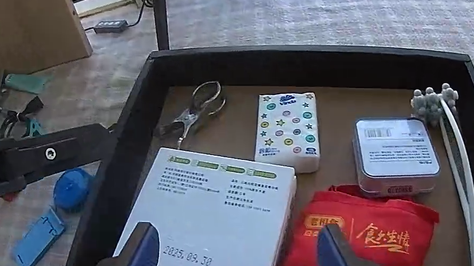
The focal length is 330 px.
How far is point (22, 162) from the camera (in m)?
0.109
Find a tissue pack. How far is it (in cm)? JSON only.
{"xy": [287, 129], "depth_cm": 28.1}
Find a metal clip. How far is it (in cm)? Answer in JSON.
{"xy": [196, 111], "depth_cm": 33.2}
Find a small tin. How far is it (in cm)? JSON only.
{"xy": [396, 156], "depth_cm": 23.8}
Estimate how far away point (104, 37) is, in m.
0.491
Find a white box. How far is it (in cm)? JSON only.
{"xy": [215, 215], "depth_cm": 24.1}
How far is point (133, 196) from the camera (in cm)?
30.7
